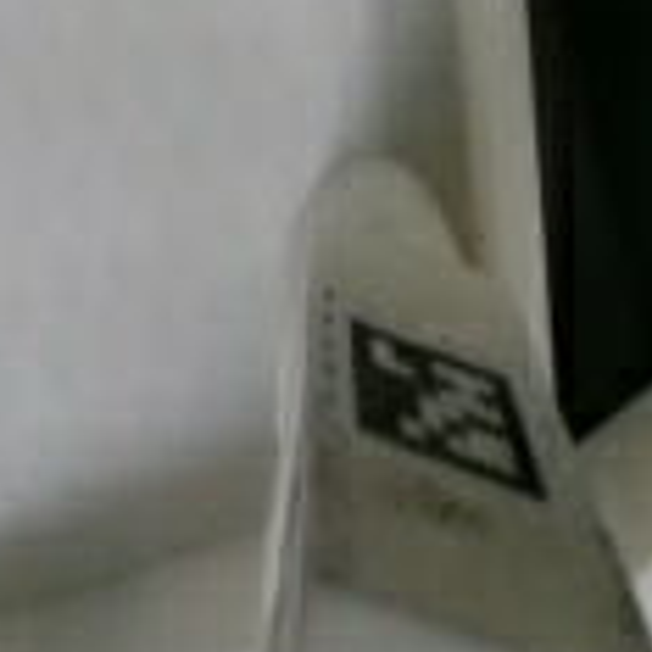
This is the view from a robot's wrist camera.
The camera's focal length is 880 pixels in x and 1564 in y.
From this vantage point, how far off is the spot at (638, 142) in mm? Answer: 153 millimetres, roughly.
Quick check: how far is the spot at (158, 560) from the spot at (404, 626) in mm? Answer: 107 millimetres or so.
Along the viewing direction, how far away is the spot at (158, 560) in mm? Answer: 167 millimetres from the camera.
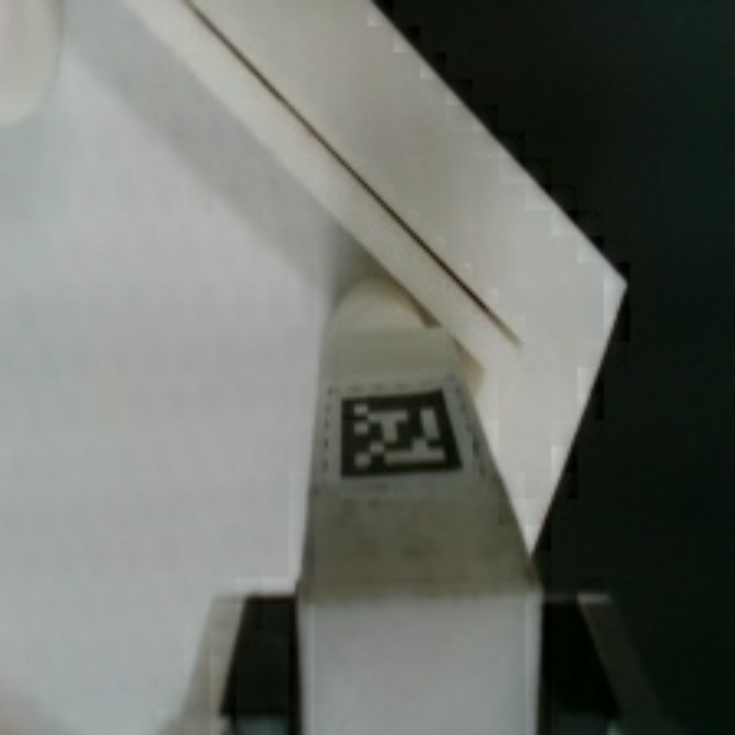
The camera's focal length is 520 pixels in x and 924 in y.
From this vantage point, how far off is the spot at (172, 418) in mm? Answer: 156 millimetres, roughly.
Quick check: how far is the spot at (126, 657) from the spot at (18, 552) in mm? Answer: 37 millimetres or so.
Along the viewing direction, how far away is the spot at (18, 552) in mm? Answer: 159 millimetres from the camera.
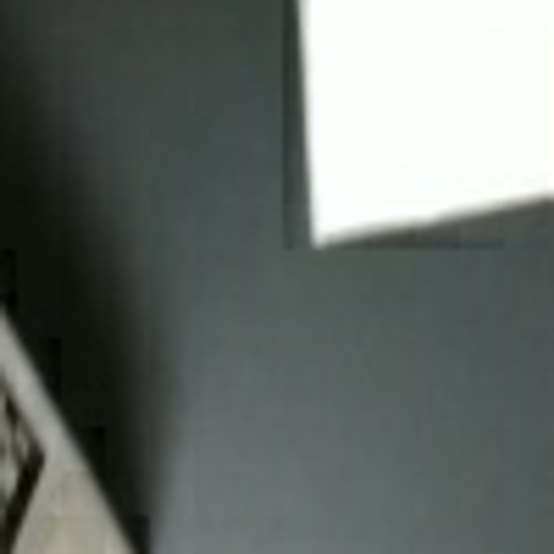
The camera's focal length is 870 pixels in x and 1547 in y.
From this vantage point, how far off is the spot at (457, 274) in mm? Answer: 135 millimetres, roughly.
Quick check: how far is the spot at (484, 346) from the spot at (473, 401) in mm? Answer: 6 millimetres or so.
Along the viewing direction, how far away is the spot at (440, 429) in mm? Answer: 140 millimetres from the camera.
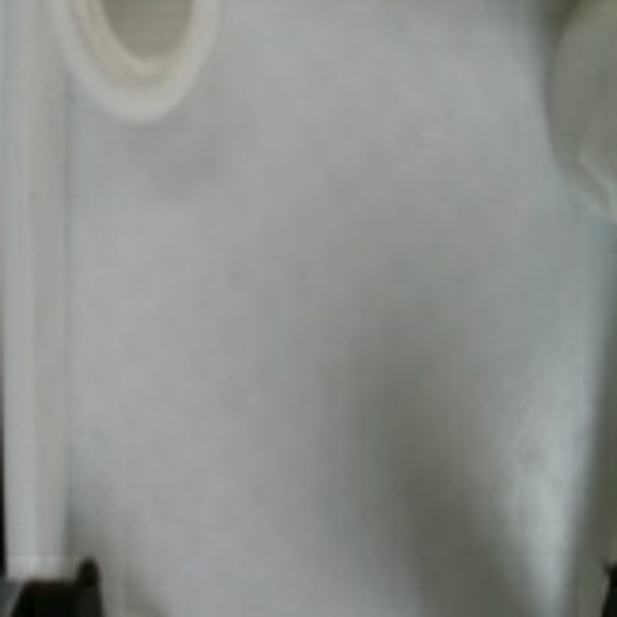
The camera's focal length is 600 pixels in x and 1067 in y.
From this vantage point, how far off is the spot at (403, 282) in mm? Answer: 157 millimetres, roughly.
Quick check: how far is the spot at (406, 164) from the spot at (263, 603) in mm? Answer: 80 millimetres or so.
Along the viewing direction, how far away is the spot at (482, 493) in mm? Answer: 168 millimetres from the camera.
